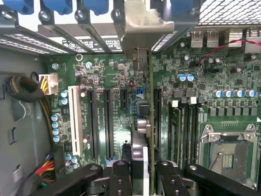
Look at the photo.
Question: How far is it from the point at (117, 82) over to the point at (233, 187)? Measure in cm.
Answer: Close to 15.4 centimeters.

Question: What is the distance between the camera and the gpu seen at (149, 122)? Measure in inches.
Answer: Looks like 4.9 inches.

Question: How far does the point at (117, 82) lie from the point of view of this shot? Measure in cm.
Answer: Somewhere near 20.1 centimeters.

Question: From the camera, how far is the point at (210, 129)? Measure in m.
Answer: It's about 0.208 meters away.

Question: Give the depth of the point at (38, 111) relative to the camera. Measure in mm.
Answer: I'd estimate 192 millimeters.

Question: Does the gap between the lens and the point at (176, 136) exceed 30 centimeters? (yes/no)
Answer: no

